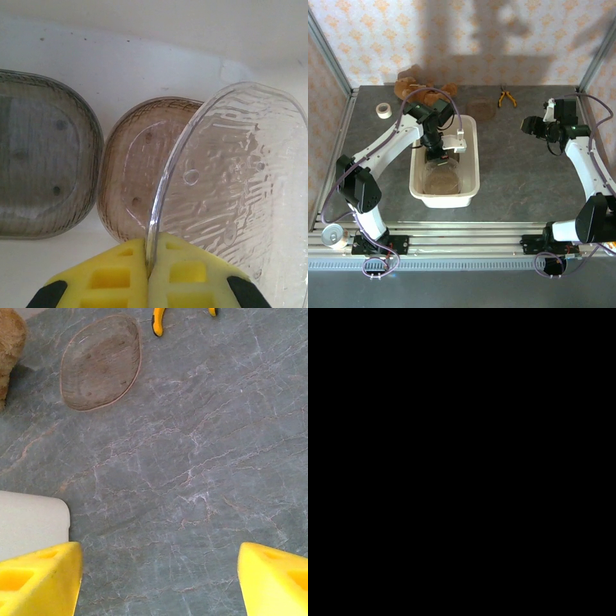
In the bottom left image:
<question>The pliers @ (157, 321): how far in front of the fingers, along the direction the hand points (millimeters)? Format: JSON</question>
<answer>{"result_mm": 312}</answer>
